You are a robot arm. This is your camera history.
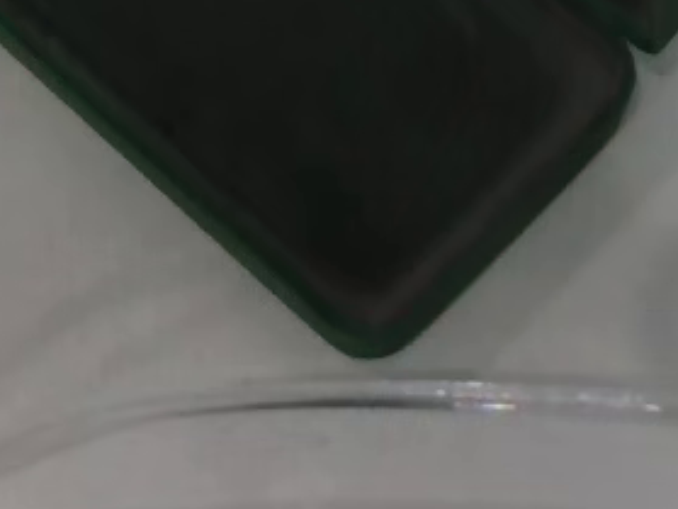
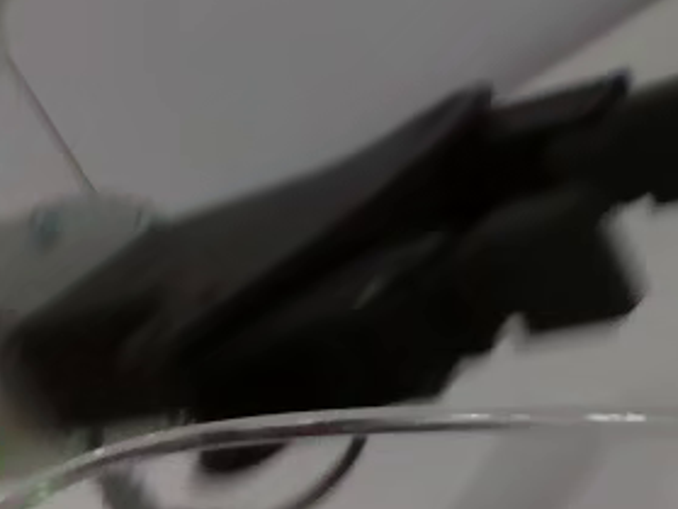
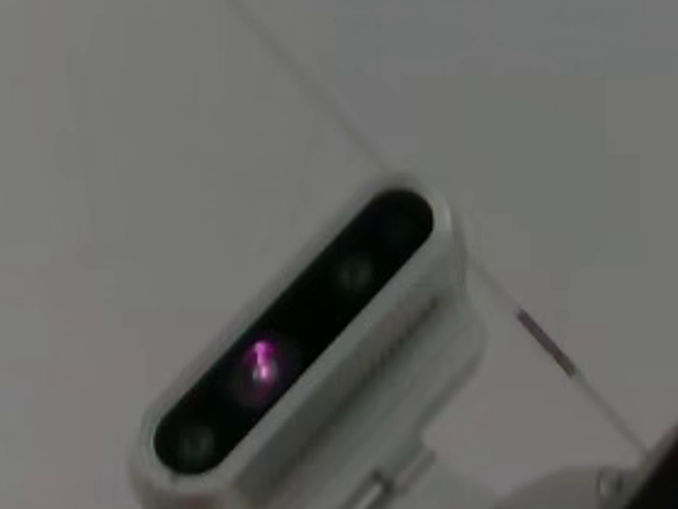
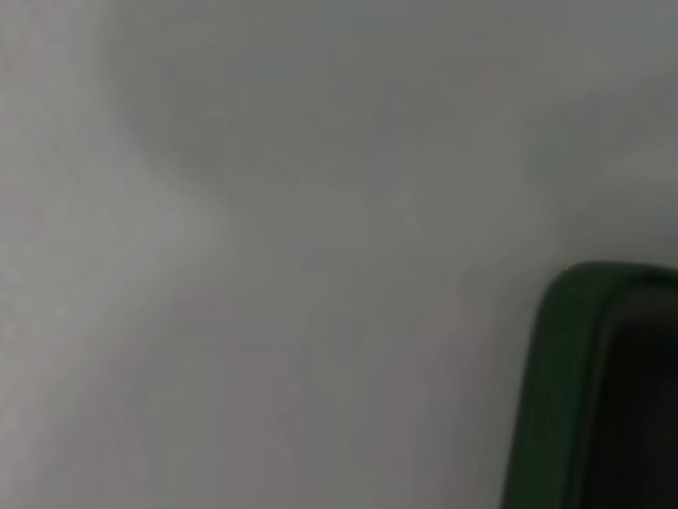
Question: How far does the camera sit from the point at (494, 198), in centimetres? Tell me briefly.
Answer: About 21.4 cm.

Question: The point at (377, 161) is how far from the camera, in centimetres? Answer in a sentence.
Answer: The point at (377, 161) sits about 20.7 cm away.

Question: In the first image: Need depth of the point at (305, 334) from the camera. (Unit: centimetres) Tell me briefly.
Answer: 24.3 cm or so.

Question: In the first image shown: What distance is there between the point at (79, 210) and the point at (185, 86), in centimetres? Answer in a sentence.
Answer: It comes to 2.9 cm.

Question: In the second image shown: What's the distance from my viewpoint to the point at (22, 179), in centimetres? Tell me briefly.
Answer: Estimated at 73.9 cm.

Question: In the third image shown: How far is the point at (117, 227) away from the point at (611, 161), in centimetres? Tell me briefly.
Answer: About 24.4 cm apart.

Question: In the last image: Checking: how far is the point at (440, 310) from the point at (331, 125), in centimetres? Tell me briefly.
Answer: 3.1 cm or so.

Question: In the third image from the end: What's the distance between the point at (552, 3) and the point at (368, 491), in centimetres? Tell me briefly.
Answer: Looks like 34.8 cm.

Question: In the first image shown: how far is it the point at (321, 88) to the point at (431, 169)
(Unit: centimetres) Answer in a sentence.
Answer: I get 2.2 cm.

